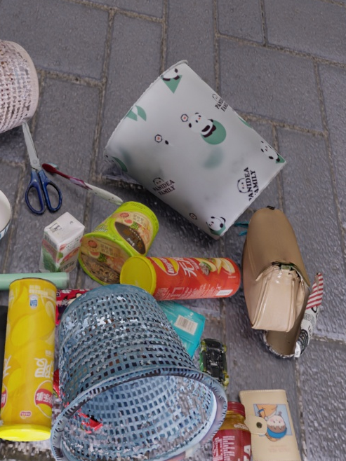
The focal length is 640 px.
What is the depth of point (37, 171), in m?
1.125
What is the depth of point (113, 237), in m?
1.013
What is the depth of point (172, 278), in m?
0.988
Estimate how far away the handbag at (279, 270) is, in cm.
105.5
